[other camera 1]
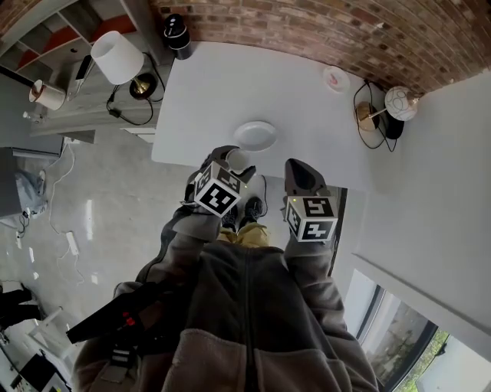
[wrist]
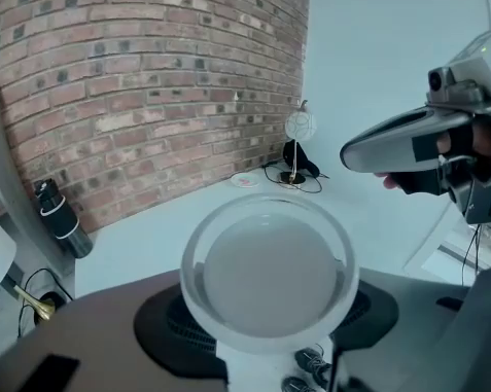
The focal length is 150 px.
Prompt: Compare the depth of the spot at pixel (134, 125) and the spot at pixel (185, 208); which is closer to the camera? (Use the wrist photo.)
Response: spot at pixel (134, 125)

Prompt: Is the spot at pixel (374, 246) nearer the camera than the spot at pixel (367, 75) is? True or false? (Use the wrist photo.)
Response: true

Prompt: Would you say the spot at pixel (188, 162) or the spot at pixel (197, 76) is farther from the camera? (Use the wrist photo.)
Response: spot at pixel (188, 162)

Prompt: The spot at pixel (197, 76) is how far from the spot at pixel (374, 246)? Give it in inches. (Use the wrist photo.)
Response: 34.6

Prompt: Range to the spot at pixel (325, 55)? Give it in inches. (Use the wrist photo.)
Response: 24.9

